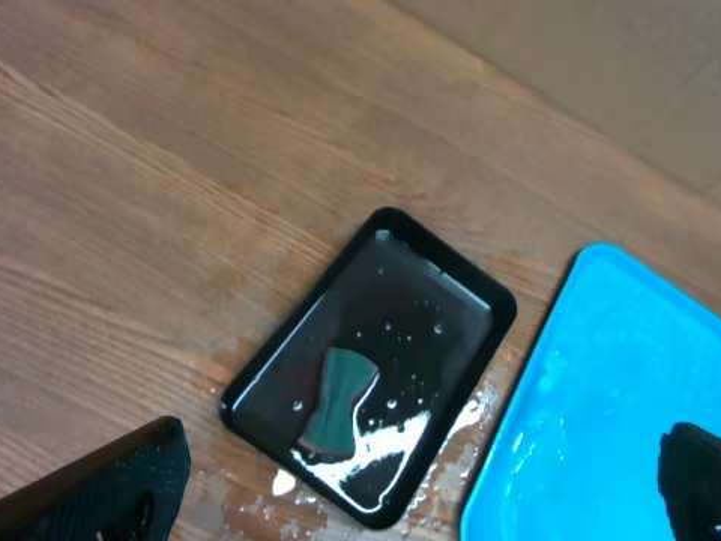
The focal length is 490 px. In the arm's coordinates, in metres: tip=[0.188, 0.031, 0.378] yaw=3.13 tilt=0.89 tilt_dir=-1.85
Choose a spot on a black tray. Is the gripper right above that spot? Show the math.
Black tray: pixel (404, 307)
Going straight down, the gripper lands at: (287, 464)
Error right in the image ~ 0.105 m
Error up in the image ~ 0.159 m
Image right, in the arm's axes = (cos(yaw), sin(yaw)) = (cos(3.13), sin(3.13)) = (-1.000, 0.012)
Image up, in the arm's axes = (-sin(yaw), cos(yaw)) = (-0.012, -1.000)
Move = error right * image right + error up * image up = 0.105 * (-1.000, 0.012) + 0.159 * (-0.012, -1.000) = (-0.107, -0.158) m
Goal = tip + move = (0.188, 0.031) + (-0.107, -0.158) = (0.081, -0.127) m
Length of the move = sqrt((-0.107)**2 + (-0.158)**2) = 0.191 m
Lined up (within 0.02 m)? 0.191 >= 0.02, so no
